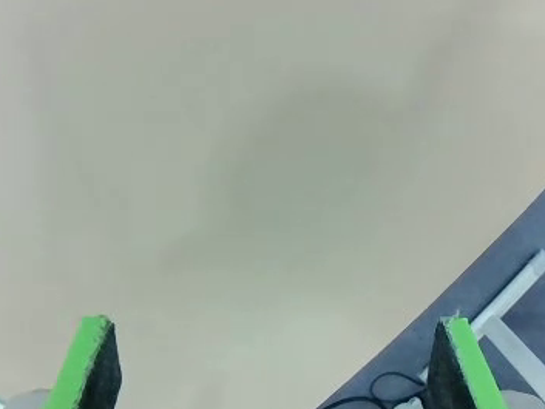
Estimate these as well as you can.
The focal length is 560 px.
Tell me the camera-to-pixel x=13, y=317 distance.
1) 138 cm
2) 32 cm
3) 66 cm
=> 2)
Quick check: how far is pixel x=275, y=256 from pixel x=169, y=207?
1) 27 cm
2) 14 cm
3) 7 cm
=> 3)
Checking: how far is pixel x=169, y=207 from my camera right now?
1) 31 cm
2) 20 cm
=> 1)
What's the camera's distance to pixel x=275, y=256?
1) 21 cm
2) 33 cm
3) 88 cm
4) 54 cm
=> 2)
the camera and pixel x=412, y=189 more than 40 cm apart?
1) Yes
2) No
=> 2)
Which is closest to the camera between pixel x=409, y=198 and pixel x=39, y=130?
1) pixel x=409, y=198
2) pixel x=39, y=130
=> 2)
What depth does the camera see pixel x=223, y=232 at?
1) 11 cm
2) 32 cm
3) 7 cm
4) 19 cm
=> 2)
